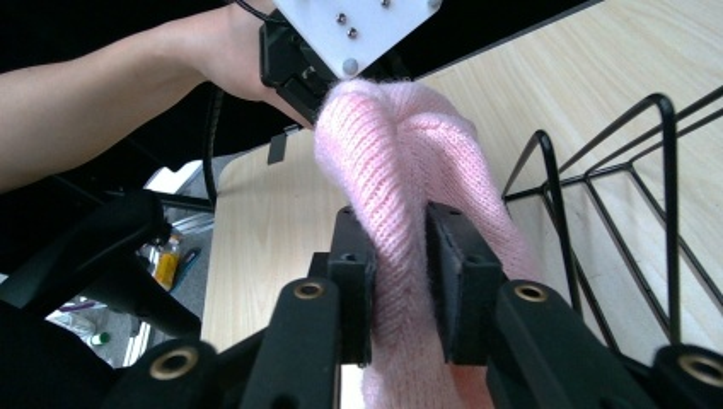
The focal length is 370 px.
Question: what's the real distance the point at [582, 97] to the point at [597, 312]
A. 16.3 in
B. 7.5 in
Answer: B

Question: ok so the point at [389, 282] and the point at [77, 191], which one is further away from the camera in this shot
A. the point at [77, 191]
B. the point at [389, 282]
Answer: A

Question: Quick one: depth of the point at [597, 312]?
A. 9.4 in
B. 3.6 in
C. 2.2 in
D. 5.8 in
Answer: A

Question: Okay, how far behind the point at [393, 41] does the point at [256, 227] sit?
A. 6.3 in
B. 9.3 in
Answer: B

